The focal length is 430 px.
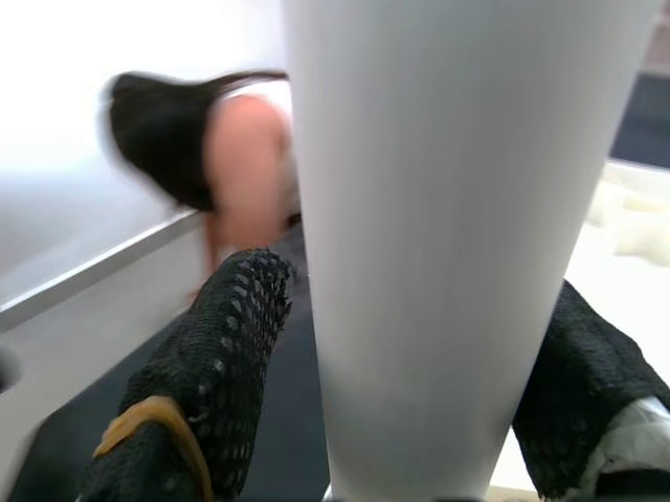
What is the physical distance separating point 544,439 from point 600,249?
0.944 ft

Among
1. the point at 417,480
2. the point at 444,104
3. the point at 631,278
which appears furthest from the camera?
the point at 631,278

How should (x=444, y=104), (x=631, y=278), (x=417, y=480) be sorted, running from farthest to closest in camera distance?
(x=631, y=278), (x=417, y=480), (x=444, y=104)

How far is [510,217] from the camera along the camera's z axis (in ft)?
0.162

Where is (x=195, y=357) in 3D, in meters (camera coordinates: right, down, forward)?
(-0.020, 0.016, 0.059)

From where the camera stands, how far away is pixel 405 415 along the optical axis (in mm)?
62

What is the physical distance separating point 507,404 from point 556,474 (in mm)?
12

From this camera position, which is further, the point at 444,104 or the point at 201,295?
the point at 201,295

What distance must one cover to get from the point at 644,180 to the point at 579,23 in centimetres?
34.5

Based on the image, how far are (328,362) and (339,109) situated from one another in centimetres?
3.8

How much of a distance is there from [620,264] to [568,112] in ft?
0.998

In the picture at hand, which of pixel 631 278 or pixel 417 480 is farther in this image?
pixel 631 278

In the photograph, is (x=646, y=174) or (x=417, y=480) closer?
(x=417, y=480)

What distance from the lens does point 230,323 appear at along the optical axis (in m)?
0.067

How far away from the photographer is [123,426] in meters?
0.055

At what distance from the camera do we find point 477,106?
0.044 m

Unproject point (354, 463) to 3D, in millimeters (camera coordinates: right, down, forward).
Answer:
(3, 40, 77)

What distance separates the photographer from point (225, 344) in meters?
0.063

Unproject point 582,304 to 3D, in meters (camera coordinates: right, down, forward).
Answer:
(0.040, 0.010, 0.068)

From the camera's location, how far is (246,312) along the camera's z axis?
7.2 centimetres

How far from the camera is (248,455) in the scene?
0.217 ft

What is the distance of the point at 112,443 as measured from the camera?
55mm

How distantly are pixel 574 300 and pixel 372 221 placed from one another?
40 millimetres
